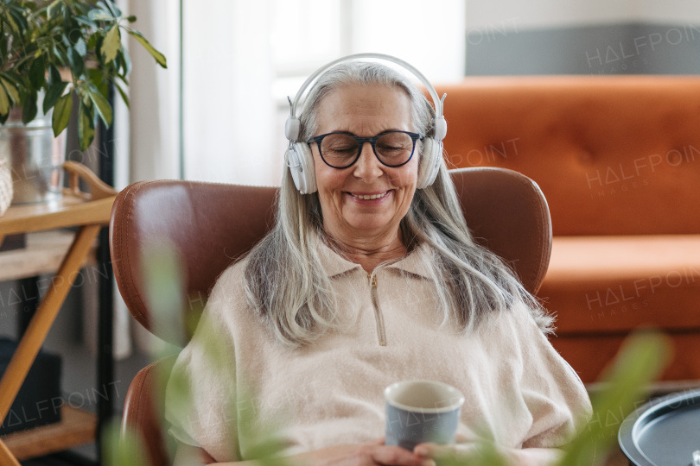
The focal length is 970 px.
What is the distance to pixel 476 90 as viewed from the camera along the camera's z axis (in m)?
2.92

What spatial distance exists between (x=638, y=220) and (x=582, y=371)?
67 centimetres

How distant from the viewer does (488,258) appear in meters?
1.53

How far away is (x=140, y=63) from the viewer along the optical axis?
108 inches

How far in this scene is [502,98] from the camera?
2913 millimetres

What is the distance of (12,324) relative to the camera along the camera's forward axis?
2.63m

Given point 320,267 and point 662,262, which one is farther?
point 662,262

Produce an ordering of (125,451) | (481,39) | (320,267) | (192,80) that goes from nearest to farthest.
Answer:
1. (125,451)
2. (320,267)
3. (192,80)
4. (481,39)

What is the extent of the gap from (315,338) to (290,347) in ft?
0.12

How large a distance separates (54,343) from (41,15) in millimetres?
1262

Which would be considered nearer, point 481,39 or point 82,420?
point 82,420

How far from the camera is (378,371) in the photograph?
1.35 metres

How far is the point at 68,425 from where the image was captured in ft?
7.85

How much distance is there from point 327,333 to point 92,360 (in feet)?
5.41

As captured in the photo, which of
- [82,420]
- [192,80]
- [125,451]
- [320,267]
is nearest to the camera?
[125,451]

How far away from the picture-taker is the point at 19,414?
2340 mm

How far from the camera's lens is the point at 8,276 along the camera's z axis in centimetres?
222

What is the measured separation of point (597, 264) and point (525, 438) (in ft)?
4.03

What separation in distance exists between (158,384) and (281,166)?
1900 mm

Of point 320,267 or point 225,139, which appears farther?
point 225,139

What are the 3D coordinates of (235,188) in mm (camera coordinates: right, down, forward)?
(-192, -75, 1632)

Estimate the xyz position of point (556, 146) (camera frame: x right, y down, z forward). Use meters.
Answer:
(0.63, -0.26, 2.93)

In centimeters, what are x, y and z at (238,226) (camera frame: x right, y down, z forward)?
(-18, -1, 160)
